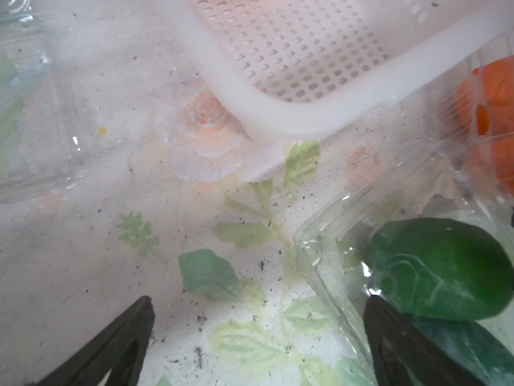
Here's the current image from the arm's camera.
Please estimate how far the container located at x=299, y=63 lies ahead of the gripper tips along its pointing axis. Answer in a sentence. Ignoring sideways offset, the container located at x=299, y=63 is ahead of the fingertips along the approach axis by 17.2 cm.
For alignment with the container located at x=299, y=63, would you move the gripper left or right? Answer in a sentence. With the gripper as reference, the container located at x=299, y=63 sits to the right.
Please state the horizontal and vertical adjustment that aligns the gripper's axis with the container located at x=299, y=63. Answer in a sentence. It's 3.6 cm to the right and 9.3 cm up in the gripper's frame.
